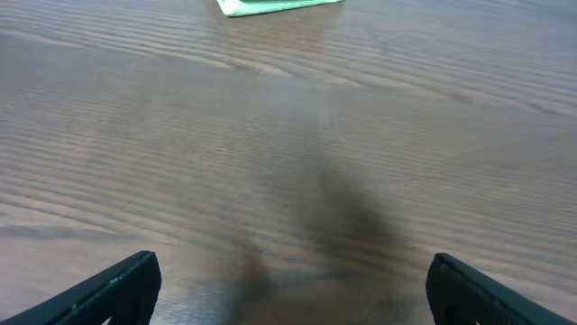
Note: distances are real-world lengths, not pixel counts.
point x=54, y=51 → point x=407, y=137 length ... 36.0 centimetres
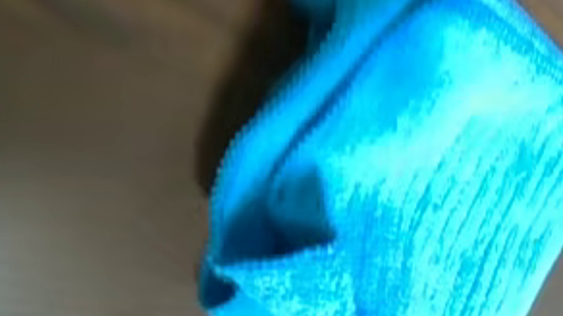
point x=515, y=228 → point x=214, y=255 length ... 12.2 centimetres
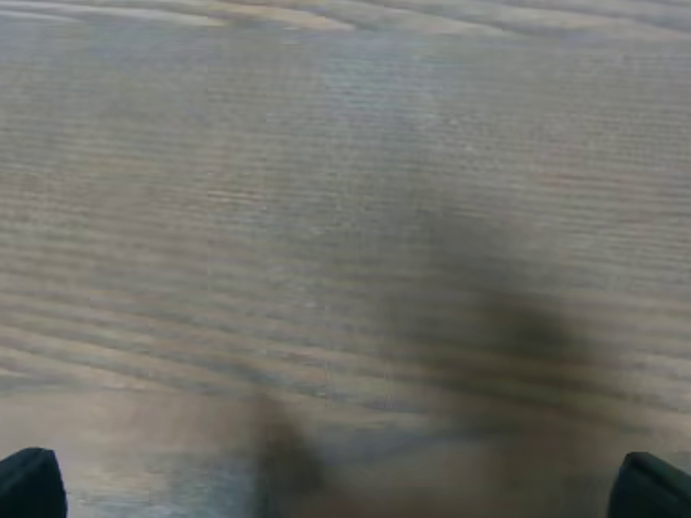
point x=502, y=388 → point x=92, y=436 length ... 13.3 centimetres
